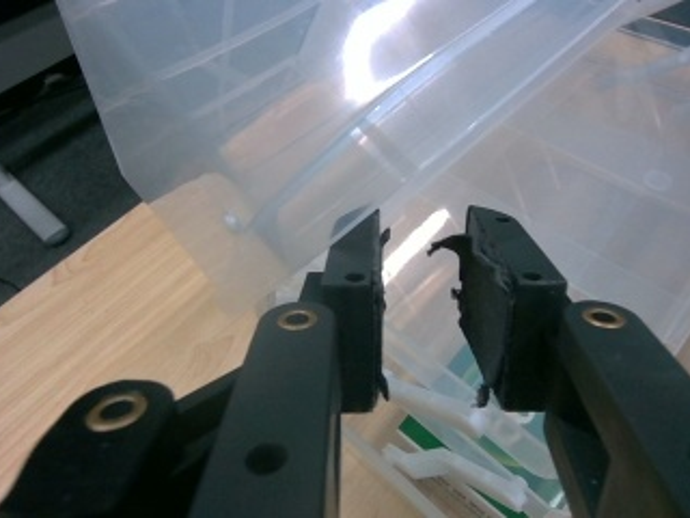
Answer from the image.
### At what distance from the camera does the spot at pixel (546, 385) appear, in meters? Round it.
0.08

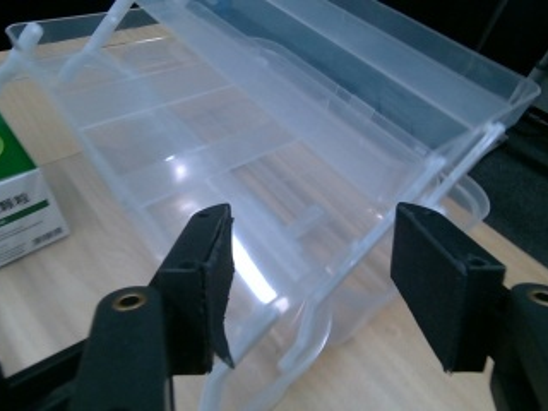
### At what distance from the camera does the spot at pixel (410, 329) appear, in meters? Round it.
0.30

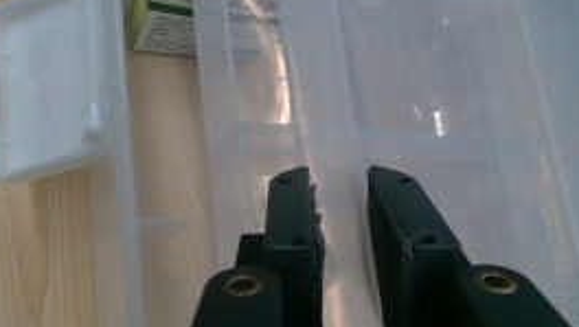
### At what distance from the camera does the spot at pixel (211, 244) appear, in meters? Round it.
0.25

